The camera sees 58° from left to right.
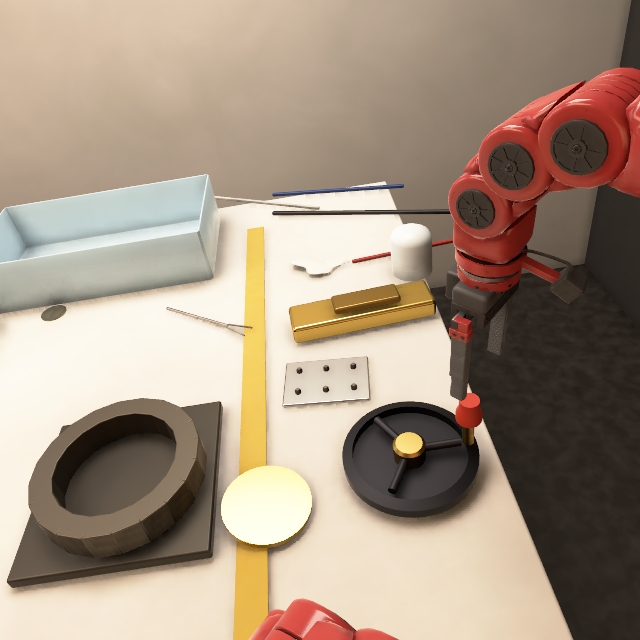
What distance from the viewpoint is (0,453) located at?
91.2 cm

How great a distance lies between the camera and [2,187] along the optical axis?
192.4 centimetres

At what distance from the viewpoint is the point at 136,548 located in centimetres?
72.6

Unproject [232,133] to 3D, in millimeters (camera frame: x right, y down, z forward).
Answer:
(-286, -610, 1877)

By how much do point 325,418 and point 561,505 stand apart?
3.137ft

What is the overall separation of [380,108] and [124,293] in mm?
1090

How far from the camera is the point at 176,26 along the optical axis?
5.488ft

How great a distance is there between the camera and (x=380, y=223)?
1315 millimetres

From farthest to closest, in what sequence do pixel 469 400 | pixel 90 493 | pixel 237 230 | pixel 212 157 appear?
pixel 212 157, pixel 237 230, pixel 90 493, pixel 469 400

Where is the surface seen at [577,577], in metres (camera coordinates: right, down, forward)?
(0.612, 0.612, 1.364)

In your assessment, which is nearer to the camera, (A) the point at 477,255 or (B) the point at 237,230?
(A) the point at 477,255

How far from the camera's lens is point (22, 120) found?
1798 millimetres

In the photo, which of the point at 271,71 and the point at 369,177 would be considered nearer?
the point at 271,71

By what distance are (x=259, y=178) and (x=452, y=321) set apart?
1512 millimetres

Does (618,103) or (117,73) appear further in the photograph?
(117,73)

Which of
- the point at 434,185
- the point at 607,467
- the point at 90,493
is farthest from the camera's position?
the point at 434,185

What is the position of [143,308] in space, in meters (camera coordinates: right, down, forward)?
(-0.362, -0.024, 1.177)

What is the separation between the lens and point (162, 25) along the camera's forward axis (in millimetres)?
1668

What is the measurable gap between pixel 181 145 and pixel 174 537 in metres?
1.461

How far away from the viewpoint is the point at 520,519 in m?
0.706

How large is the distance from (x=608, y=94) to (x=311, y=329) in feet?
2.168

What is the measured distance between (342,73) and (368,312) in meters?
1.089

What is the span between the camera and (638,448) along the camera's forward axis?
1616mm
